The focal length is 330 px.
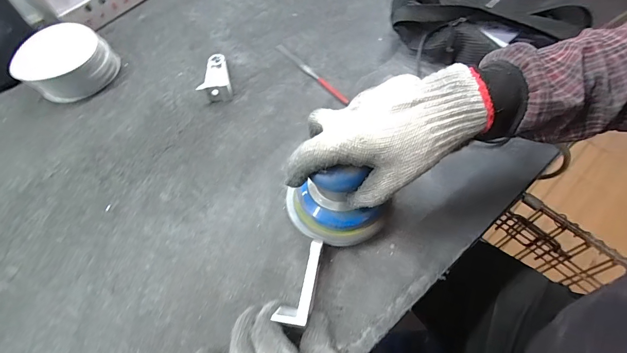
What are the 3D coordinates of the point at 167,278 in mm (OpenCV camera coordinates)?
(-159, 111, 356)

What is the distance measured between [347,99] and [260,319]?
0.316 meters

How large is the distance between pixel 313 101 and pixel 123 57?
0.339m

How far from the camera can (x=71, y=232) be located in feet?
1.285

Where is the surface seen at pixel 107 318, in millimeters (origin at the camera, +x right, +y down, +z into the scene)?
(-214, 148, 339)

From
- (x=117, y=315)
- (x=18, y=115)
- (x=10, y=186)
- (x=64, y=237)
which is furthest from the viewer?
(x=18, y=115)

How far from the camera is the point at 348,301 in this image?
0.335 m

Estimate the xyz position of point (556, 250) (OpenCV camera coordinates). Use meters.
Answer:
(0.539, 0.165, 0.723)

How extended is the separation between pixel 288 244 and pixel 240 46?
368 mm

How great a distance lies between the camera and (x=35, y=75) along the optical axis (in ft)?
1.507

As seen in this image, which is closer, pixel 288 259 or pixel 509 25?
pixel 288 259

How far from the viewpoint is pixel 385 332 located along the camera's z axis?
0.320 meters

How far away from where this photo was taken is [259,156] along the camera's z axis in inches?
17.14

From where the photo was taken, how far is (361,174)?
0.299 meters

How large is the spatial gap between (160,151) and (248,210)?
0.161 m

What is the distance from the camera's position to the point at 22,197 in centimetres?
41.9

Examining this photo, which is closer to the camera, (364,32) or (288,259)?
(288,259)

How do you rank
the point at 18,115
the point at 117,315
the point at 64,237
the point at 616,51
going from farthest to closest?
the point at 18,115
the point at 64,237
the point at 117,315
the point at 616,51

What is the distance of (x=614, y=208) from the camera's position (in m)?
1.121

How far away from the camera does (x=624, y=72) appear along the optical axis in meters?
0.256

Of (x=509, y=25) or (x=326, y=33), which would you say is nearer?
(x=509, y=25)

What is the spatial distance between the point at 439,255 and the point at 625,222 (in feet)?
3.950

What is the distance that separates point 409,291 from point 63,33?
61.0 cm
